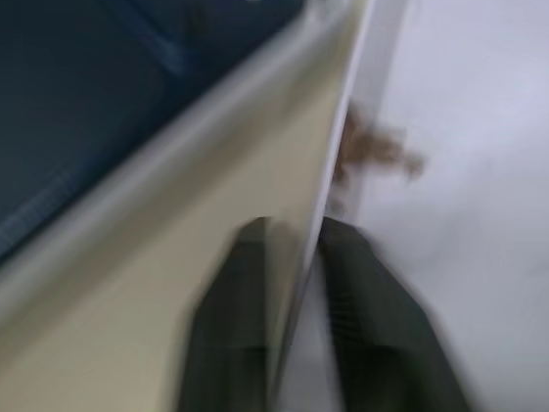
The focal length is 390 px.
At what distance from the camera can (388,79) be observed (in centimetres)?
11.4

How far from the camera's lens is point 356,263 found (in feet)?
0.24

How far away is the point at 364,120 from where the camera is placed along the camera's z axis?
110 mm

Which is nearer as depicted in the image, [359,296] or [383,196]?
[359,296]

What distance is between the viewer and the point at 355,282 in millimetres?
71

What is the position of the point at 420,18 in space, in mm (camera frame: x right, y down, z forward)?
(45, -58, 119)

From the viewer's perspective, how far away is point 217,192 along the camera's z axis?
4.33 inches

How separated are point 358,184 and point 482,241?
0.125 ft

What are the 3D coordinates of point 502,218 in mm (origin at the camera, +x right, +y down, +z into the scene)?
(64, 4, 110)

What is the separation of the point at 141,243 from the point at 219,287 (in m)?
0.05

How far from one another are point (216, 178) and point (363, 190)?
41 millimetres

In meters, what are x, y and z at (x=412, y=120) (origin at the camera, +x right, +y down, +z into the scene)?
(0.040, -0.025, 0.113)

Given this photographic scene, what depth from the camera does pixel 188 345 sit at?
0.06 m

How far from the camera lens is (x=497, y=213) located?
0.11 metres

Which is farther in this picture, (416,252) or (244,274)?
(416,252)

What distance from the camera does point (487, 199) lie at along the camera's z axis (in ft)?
0.36

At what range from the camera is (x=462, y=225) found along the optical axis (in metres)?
0.11

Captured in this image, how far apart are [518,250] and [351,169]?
0.168 feet

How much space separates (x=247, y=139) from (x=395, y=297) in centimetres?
6.3

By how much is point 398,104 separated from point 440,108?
0.042ft
